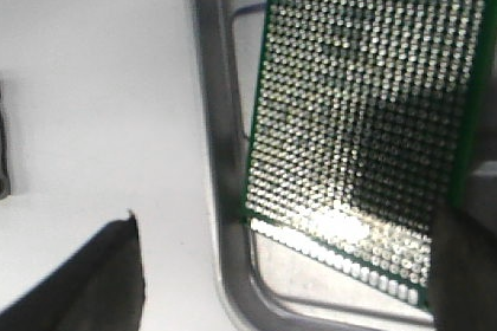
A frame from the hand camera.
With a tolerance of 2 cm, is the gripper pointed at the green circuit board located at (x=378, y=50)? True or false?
False
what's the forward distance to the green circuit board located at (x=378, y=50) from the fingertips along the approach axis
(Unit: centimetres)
3.3
